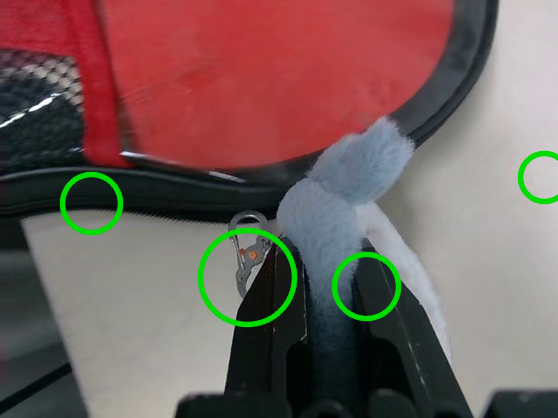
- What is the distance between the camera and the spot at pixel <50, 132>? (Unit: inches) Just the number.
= 5.6
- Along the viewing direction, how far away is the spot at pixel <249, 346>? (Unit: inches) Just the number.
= 2.4
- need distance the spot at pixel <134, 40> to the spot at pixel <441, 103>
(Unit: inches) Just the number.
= 5.3
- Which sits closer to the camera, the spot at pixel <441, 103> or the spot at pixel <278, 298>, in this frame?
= spot at pixel <278, 298>
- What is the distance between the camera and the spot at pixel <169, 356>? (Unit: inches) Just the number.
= 5.8
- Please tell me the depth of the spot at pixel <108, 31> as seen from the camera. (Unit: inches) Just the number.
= 5.7
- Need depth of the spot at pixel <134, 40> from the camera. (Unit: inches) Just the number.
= 5.7
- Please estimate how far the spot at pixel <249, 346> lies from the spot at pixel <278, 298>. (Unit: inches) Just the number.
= 0.4
